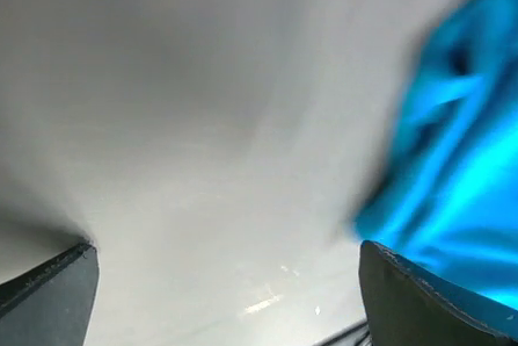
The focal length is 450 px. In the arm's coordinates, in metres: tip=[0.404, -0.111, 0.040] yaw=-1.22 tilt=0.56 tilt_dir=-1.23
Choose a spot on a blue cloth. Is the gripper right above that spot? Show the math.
Blue cloth: pixel (483, 239)
Going straight down, the gripper lands at: (189, 203)
Error right in the image ≈ 0.145 m
Error up in the image ≈ -0.074 m
Image right, in the arm's axes = (cos(yaw), sin(yaw)) = (cos(-1.22), sin(-1.22)) = (0.344, -0.939)
Image up, in the arm's axes = (-sin(yaw), cos(yaw)) = (0.939, 0.344)
Move = error right × image right + error up × image up = 0.145 × (0.344, -0.939) + (-0.074) × (0.939, 0.344) = (-0.020, -0.162) m
Target = tip + move = (0.404, -0.111) + (-0.020, -0.162) = (0.384, -0.273) m
Length of the move = √((-0.020)² + (-0.162)²) = 0.163 m
Lined up (within 0.02 m)? 0.163 ≥ 0.02, so no
